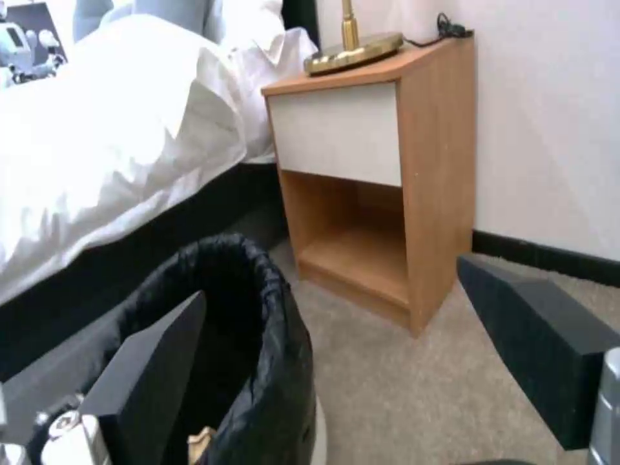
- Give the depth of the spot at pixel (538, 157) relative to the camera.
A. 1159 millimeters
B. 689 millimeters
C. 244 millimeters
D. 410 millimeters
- B.
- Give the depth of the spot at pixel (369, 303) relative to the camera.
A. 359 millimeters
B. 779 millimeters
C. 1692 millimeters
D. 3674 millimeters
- B.
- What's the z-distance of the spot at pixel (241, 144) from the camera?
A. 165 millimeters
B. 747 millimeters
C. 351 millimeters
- B.
